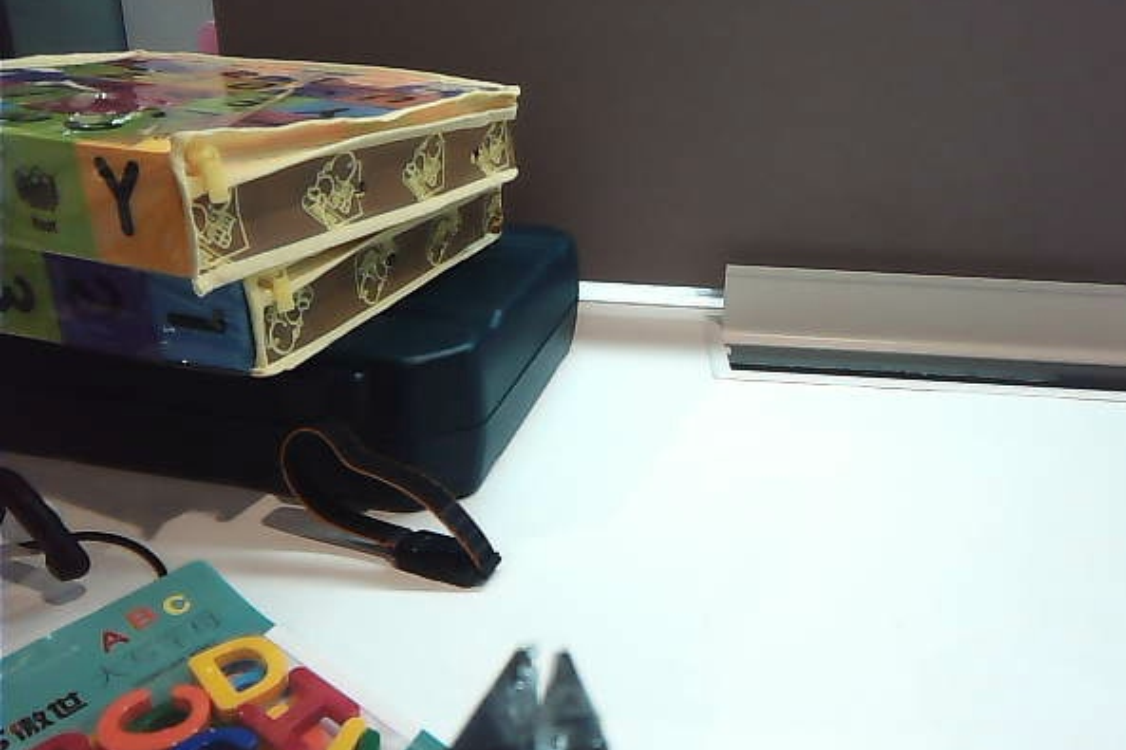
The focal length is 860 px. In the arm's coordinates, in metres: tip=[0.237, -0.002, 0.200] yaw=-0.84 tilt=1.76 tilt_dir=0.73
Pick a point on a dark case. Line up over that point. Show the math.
Dark case: pixel (437, 382)
Spot straight below the gripper: below the image
Gap right in the image ≈ -0.083 m
Gap up in the image ≈ 0.320 m
Image right, in the arm's axes = (cos(yaw), sin(yaw)) = (cos(-0.84), sin(-0.84)) = (0.667, -0.745)
Image up, in the arm's axes = (-sin(yaw), cos(yaw)) = (0.745, 0.667)
Move = gap right * image right + gap up * image up = -0.083 * (0.667, -0.745) + 0.320 * (0.745, 0.667) = (0.183, 0.275) m
Target = tip + move = (0.237, -0.002) + (0.183, 0.275) = (0.420, 0.273) m
Length of the move = sqrt(0.183^2 + 0.275^2) = 0.330 m
Lined up before moving (within 0.02 m)? 0.330 >= 0.02, so no
